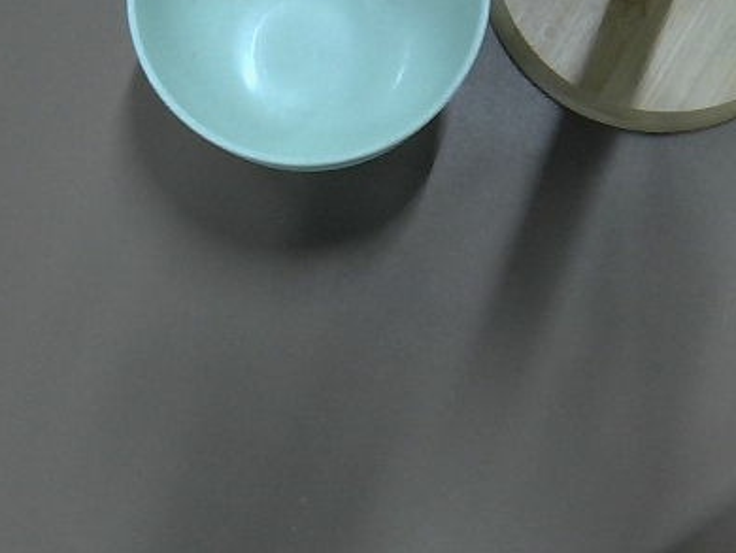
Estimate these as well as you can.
Give the depth of the point at x=2, y=348 relative to the camera. Answer in centimeters. Use a full sentence.
Answer: The range from the camera to the point at x=2, y=348 is 36.2 centimeters.
How far does the camera sit from the point at x=691, y=51, in centimeters? Use a full sentence.
Answer: From the viewpoint of this photo, the point at x=691, y=51 is 36.9 centimeters away.
Checking: how far is the point at x=567, y=508 from my camera right now, in centimeters? Use a full sentence.
Answer: The distance from the camera to the point at x=567, y=508 is 34.9 centimeters.
Say which is more distant from the camera: the point at x=363, y=148 or the point at x=53, y=297. Use a full sentence.
Answer: From the camera's viewpoint, the farther of the point at x=363, y=148 and the point at x=53, y=297 is the point at x=53, y=297.
